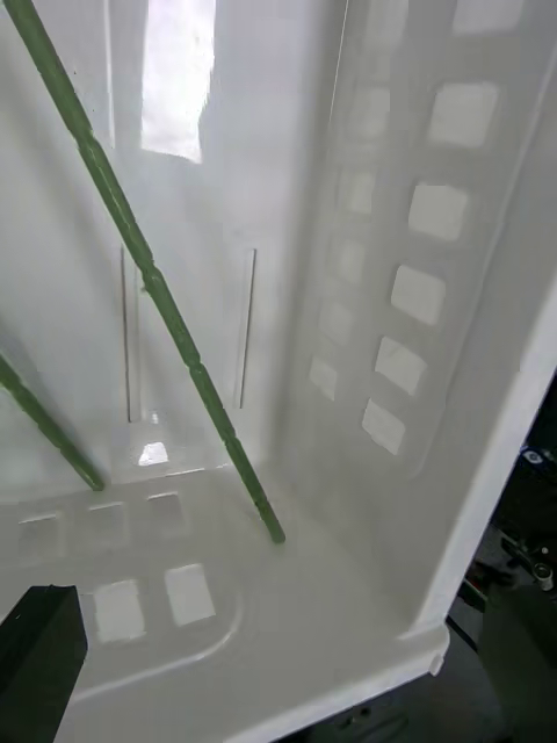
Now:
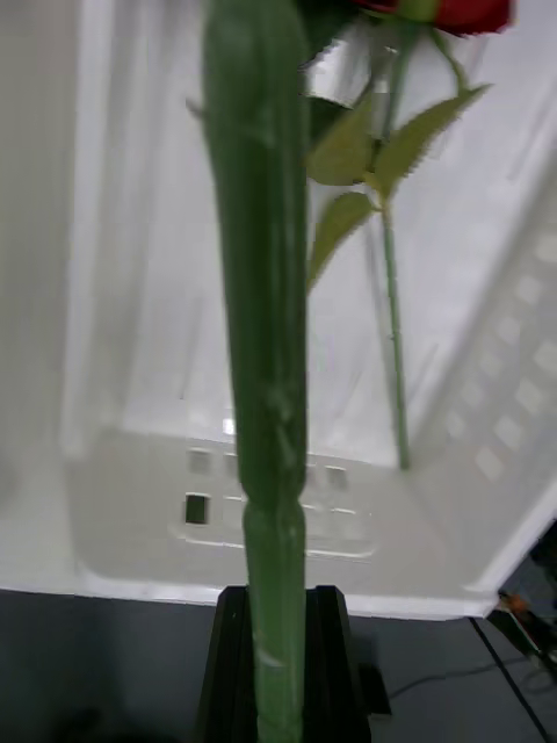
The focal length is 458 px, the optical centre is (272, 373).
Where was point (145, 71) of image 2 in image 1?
out of view
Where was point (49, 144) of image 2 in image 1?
out of view
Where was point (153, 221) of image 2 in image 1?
out of view
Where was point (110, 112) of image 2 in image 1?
out of view
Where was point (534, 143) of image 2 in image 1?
out of view
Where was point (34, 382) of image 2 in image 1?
out of view
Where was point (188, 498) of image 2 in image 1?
out of view
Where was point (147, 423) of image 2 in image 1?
out of view
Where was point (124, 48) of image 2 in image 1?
out of view
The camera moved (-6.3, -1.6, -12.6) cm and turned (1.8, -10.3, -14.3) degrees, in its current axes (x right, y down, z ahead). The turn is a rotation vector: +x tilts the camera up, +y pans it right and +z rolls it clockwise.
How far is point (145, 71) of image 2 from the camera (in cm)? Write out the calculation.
Match in image 1: out of view, so can't triangulate
Estimated depth ~ 21.6 cm
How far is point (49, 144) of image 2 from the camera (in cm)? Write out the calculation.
Match in image 1: out of view, so can't triangulate
Estimated depth ~ 23.4 cm
